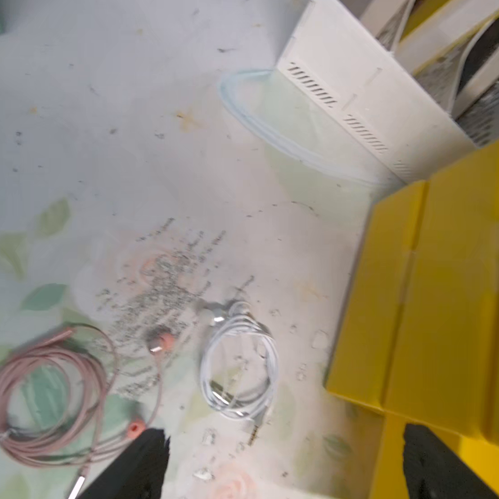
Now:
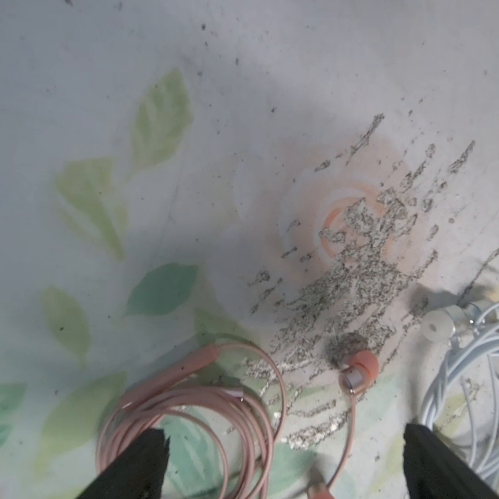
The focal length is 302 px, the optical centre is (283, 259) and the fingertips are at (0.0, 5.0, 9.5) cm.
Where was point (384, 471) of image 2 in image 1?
[188, 418]
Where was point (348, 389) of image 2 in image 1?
[155, 356]
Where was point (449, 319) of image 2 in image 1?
[211, 312]
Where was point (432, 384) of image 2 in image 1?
[205, 351]
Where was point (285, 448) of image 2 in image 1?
[116, 397]
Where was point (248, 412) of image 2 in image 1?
[90, 369]
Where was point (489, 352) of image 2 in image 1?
[236, 330]
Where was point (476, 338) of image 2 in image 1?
[226, 320]
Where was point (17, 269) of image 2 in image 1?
out of view
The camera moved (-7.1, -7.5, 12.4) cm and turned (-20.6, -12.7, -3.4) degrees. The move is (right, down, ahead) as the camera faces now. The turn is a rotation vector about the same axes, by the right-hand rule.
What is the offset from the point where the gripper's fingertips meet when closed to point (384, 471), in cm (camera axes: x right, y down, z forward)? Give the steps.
In image 1: (188, 418)
Lens distortion: small
Corrected for the turn = (188, 418) rotated by (20.6, 12.7, 3.4) degrees = (259, 290)
Shift in y = 290 - 471 = -181 px
Pixels from centre = 290 - 259 = 31 px
Depth = (focal length · move down - pixels from centre · move ahead) / shift = (302 · (-7.5) - 31 · 12.4) / (-181) = (-2265 - 384.4) / (-181) = -2649.4 / (-181) = 14.6 cm
Right of the camera ≈ 4.9 cm
Down from the camera ≈ 9.6 cm
Offset = (right, down, depth) - fingertips = (4.9, 9.6, 14.6) - (0.0, 5.0, 9.5) = (4.9, 4.6, 5.1) cm
Would the fingertips close on that exact spot? no
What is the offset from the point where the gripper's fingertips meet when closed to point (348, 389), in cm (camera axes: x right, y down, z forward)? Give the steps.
In image 1: (155, 356)
Lens distortion: small
Corrected for the turn = (155, 356) rotated by (20.6, 12.7, 3.4) degrees = (231, 236)
Shift in y = 236 - 389 = -153 px
Pixels from centre = 236 - 259 = -23 px
Depth = (focal length · move down - pixels from centre · move ahead) / shift = (302 · (-7.5) - (-23) · 12.4) / (-153) = (-2265 - (-285.2)) / (-153) = -1979.8 / (-153) = 12.9 cm
Right of the camera ≈ 2.8 cm
Down from the camera ≈ 5.2 cm
Offset = (right, down, depth) - fingertips = (2.8, 5.2, 12.9) - (0.0, 5.0, 9.5) = (2.8, 0.2, 3.4) cm
Would the fingertips close on that exact spot? no
